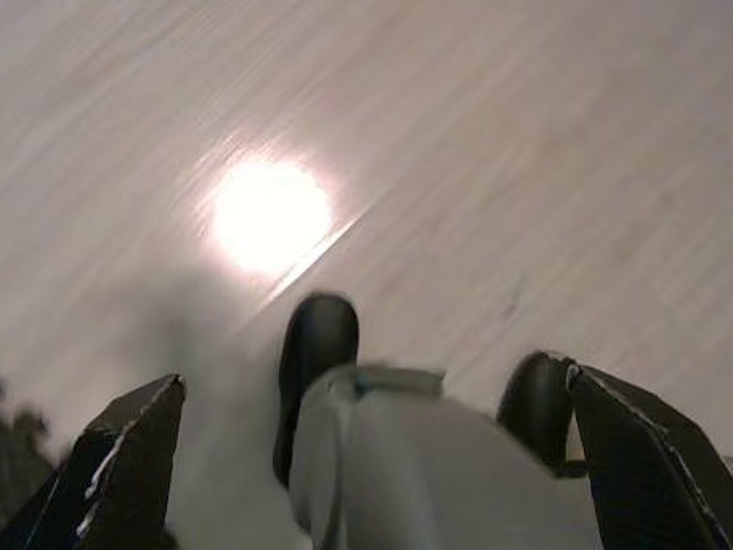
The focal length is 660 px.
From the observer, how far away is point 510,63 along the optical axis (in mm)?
658

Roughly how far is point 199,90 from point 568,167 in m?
0.374

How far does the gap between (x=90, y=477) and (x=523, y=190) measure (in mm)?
623

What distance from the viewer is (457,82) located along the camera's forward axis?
651mm

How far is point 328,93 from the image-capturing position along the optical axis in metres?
0.633

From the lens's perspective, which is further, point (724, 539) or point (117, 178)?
point (117, 178)

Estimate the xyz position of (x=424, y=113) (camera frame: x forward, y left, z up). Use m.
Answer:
(0.646, -0.055, 0.160)

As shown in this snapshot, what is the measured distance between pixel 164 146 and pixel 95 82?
0.090 meters

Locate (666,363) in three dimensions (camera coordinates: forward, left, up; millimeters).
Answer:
(682, -308, -91)

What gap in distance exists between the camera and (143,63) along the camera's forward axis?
1.993ft

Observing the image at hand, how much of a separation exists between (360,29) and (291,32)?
0.222 ft

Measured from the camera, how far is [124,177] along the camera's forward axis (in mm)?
593

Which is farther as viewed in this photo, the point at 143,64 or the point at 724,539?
the point at 143,64

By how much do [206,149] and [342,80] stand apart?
14.9 cm

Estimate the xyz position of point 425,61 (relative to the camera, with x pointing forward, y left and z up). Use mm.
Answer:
(647, -57, 211)

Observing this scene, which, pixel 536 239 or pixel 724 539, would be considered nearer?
pixel 724 539

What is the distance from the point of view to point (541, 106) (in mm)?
662

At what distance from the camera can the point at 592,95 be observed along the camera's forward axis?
2.199ft

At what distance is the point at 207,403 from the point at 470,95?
1.303 feet

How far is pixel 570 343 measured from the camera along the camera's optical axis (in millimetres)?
666

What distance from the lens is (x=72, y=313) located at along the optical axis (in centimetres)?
59.1
